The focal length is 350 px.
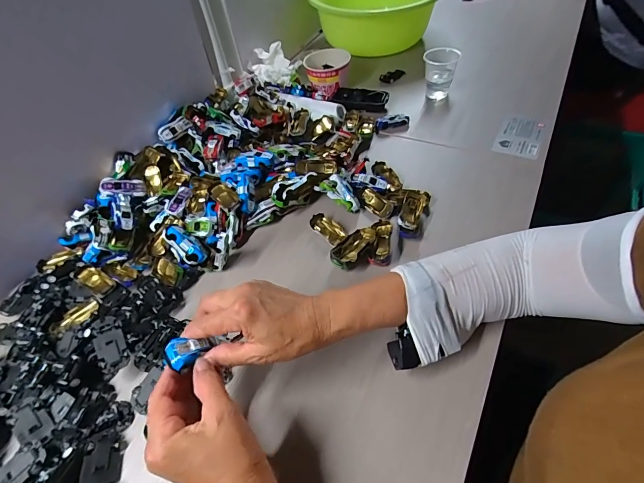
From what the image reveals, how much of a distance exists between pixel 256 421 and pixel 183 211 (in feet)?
0.986

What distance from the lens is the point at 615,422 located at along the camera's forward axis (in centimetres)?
20.7

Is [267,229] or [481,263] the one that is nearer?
[481,263]

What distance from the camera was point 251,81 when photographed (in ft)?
2.291

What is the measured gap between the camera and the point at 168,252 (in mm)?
497

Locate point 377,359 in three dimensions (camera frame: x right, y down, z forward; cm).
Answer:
(5.9, 12.5, 37.0)

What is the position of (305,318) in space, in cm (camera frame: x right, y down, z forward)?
(-1.5, 7.0, 31.8)

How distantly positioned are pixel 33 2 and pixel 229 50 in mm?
316

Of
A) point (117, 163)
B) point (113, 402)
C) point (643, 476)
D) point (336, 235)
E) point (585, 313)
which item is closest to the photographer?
point (643, 476)

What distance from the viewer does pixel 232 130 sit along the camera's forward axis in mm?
608

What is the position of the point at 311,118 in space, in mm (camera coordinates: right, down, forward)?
(-19, -228, 649)

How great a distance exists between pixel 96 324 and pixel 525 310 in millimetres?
474

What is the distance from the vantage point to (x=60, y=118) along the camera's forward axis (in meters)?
0.706

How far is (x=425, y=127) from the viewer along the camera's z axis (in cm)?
60.9

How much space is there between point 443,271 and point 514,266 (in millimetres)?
68

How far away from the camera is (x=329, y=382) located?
0.366 meters

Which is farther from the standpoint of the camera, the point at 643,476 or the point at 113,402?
the point at 113,402

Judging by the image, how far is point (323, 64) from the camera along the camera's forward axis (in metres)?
0.720

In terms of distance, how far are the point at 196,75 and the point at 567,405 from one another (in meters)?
0.753

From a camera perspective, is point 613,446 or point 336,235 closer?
point 613,446

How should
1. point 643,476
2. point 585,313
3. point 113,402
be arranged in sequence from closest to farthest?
point 643,476, point 585,313, point 113,402

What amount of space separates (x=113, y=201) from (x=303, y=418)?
0.414 m

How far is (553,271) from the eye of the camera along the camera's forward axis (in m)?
0.300
